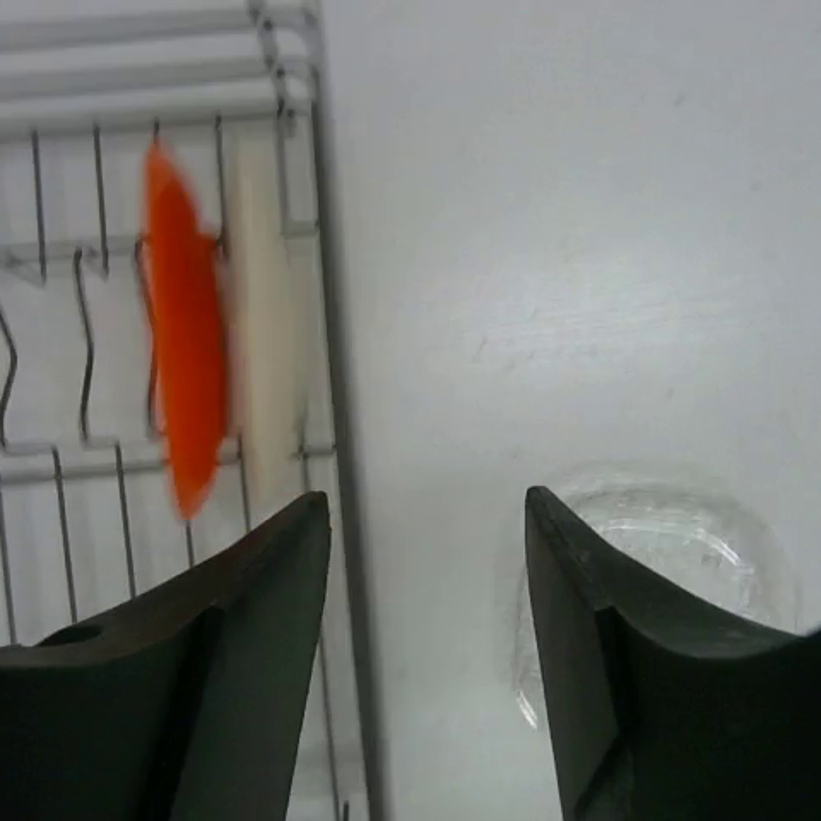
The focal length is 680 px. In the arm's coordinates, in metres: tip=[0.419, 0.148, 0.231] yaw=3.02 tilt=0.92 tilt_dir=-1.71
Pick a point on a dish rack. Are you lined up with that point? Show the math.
Dish rack: pixel (43, 517)
Spot straight below the gripper: (435, 469)
Error right in the image ≈ -0.202 m
Error up in the image ≈ -0.022 m
Image right, in the arm's axes = (cos(yaw), sin(yaw)) = (cos(3.02), sin(3.02)) = (-0.993, 0.121)
Image up, in the arm's axes = (-sin(yaw), cos(yaw)) = (-0.121, -0.993)
Move = error right * image right + error up * image up = -0.202 * (-0.993, 0.121) + (-0.022) * (-0.121, -0.993) = (0.203, -0.003) m
New position = tip + move = (0.419, 0.148) + (0.203, -0.003) = (0.622, 0.145) m
Length of the move = sqrt(0.203^2 + (-0.003)^2) = 0.203 m
Lined up (within 0.02 m)? 0.203 >= 0.02, so no
